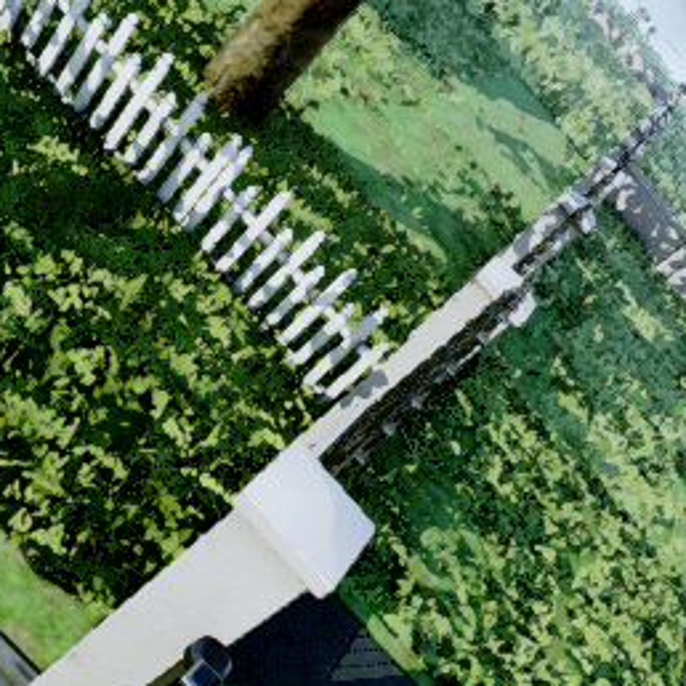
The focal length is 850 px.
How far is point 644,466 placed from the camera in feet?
44.1

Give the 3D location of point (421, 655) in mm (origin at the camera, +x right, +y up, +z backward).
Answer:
(657, -2605, -6727)

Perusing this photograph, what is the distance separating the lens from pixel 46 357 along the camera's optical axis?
20.1 ft

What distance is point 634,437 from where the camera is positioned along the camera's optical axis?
14.2 m

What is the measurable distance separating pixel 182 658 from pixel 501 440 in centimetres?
785

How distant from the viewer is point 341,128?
12.4 metres

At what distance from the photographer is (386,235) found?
1119cm

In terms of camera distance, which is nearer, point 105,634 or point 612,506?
point 105,634

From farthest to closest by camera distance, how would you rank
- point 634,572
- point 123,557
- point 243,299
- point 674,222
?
point 674,222, point 634,572, point 243,299, point 123,557

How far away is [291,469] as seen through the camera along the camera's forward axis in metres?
2.85

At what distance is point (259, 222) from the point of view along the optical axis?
7.49 meters

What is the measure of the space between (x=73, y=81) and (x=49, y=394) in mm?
3170

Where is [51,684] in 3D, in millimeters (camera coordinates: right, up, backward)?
(-1221, -1429, -3359)

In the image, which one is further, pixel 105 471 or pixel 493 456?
pixel 493 456

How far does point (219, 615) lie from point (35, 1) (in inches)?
282

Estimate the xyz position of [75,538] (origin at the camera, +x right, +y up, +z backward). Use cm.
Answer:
(-164, -121, -510)

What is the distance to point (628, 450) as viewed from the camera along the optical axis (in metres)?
13.6

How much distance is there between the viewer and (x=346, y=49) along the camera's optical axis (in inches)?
585

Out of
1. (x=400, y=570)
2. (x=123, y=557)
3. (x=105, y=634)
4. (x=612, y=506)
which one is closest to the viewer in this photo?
(x=105, y=634)

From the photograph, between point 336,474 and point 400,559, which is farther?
point 400,559

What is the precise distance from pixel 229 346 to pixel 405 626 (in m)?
2.76

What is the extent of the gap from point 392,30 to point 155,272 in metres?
11.9

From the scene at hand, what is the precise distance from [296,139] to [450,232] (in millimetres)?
3240
